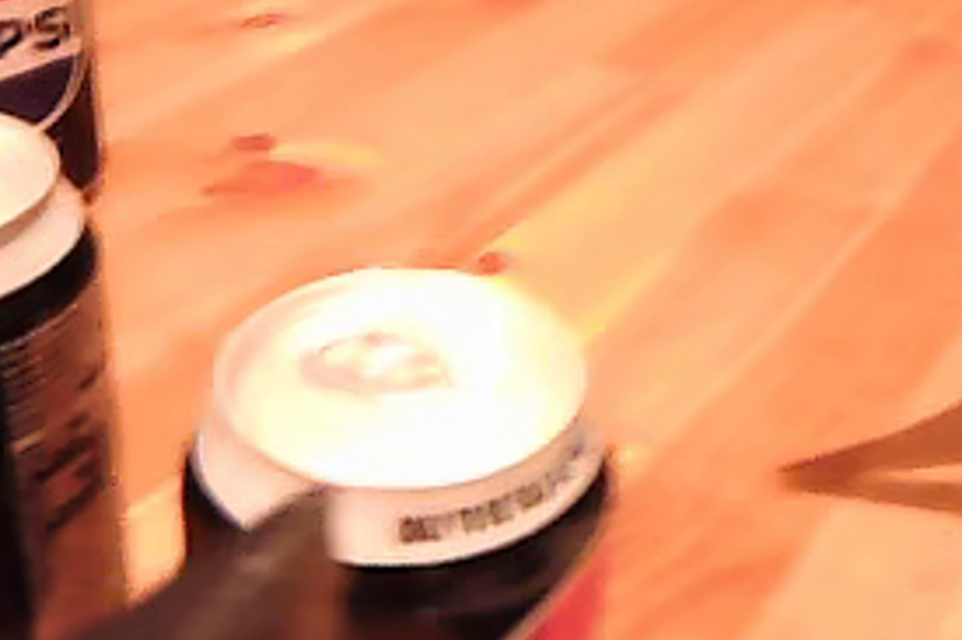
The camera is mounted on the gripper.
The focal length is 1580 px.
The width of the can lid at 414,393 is 5 cm.
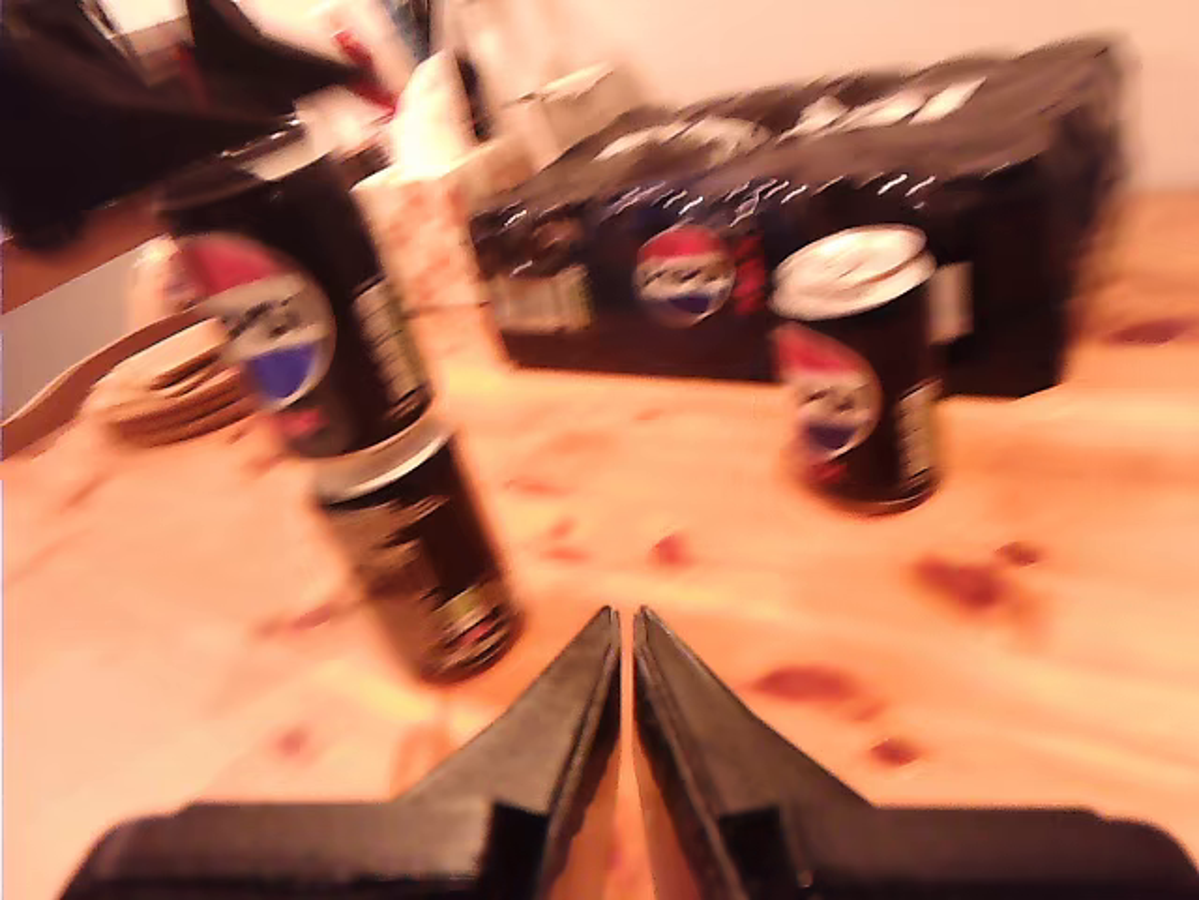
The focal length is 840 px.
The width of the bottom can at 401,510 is 5 cm.
